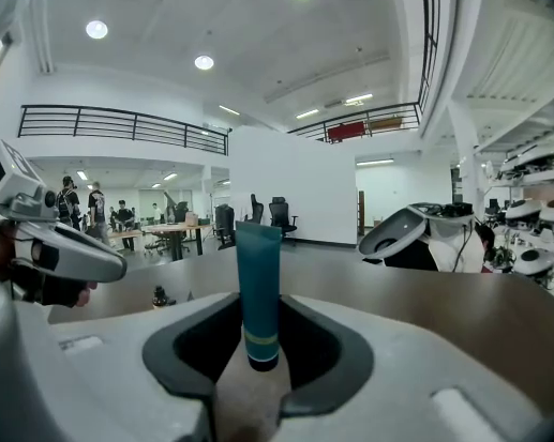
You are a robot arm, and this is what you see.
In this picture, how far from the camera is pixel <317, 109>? It's 655.4 cm away.
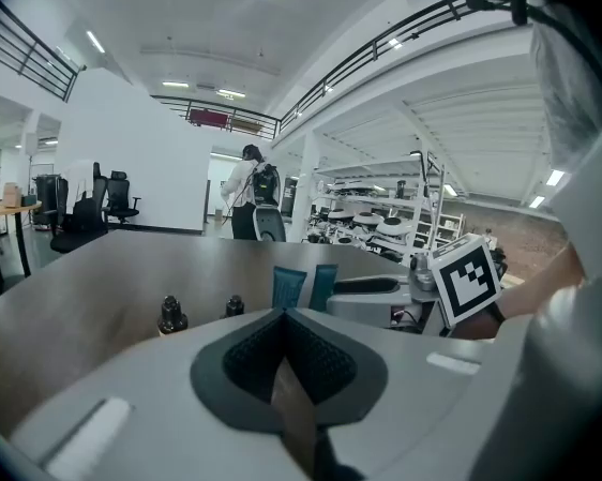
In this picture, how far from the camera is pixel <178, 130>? It's 221.8 cm away.
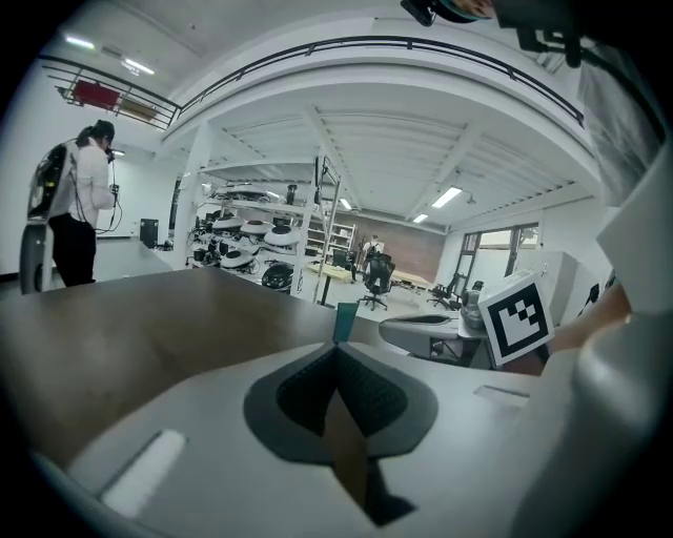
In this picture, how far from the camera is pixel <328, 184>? It's 163.2 cm away.
